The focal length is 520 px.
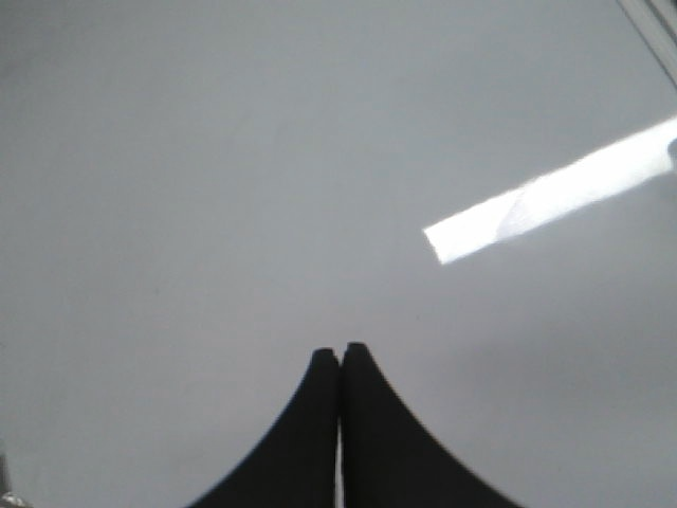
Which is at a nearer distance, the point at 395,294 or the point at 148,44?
the point at 395,294

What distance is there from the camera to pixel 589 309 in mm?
248

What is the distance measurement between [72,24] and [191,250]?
35.1 cm

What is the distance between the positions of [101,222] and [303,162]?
19.5 cm

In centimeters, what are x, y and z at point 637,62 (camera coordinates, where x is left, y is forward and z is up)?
(-14.9, 26.4, 9.1)

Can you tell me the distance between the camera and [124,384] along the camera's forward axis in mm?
366

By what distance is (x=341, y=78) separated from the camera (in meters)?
0.347

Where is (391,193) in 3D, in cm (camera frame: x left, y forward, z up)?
(-2.9, 30.6, 2.9)

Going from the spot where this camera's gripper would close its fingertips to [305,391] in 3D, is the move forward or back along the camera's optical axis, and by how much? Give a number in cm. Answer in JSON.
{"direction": "back", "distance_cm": 2.4}

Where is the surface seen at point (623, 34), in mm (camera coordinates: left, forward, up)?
(-146, 272, 108)

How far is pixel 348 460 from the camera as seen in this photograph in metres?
0.080

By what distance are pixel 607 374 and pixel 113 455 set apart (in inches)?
12.30

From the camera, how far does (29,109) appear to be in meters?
0.543

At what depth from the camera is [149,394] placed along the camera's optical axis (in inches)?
13.96

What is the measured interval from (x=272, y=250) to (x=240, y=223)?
0.035 meters

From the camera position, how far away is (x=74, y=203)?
453mm

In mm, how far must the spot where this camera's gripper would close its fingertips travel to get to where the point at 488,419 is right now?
167

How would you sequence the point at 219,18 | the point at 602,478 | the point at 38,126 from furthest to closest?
the point at 38,126, the point at 219,18, the point at 602,478

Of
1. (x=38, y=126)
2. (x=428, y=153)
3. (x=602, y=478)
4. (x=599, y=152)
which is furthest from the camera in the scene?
(x=38, y=126)

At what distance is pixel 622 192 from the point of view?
252mm

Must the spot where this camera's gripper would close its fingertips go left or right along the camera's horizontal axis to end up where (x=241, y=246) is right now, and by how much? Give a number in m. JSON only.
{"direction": "left", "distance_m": 0.069}

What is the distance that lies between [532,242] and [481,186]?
0.136 ft

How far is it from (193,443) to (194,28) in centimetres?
33.0

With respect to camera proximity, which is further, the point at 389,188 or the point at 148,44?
the point at 148,44

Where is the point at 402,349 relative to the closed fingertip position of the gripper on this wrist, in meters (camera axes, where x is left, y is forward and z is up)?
(-0.032, 0.166, -0.026)

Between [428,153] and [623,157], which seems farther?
[428,153]

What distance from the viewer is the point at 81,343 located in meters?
0.397
